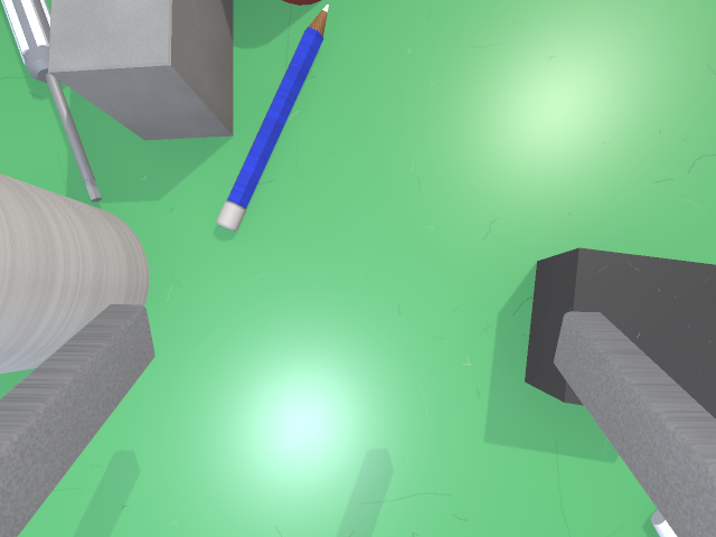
the pencil less than 5.9 cm from the end effector fingertips
Reply YES or NO.
Answer:
NO
Compute the distance between the fingertips and the block at column 638, row 305.
Answer:
11.3 cm
Determine the displacement, expressed in the gripper frame, that brings the fingertips to the screwdriver.
Answer:
Left by 15.3 cm, up by 6.7 cm, forward by 14.0 cm
Am I to the right of the block at column 149, row 63, meaning I should slide left? Reply YES or NO.
Answer:
YES
Give the fingertip-relative position of pixel column 266, row 148, gripper frame.
Answer:
Left by 4.3 cm, up by 2.7 cm, forward by 12.3 cm
Before grasping pixel column 40, row 239, what lateral and vertical alignment move is needed?
Answer:
Left by 10.7 cm, up by 0.6 cm
